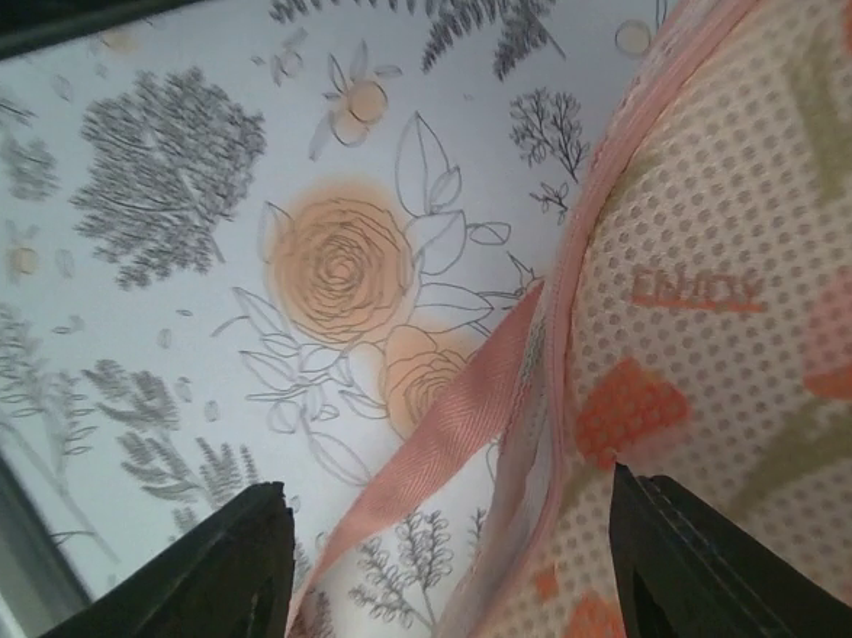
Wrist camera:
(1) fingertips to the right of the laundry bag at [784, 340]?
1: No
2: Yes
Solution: 1
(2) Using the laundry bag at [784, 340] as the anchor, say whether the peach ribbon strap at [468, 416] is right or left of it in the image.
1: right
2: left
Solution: 2
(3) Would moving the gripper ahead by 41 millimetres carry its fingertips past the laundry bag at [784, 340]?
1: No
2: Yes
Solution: 2
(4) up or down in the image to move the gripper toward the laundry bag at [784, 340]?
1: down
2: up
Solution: 2
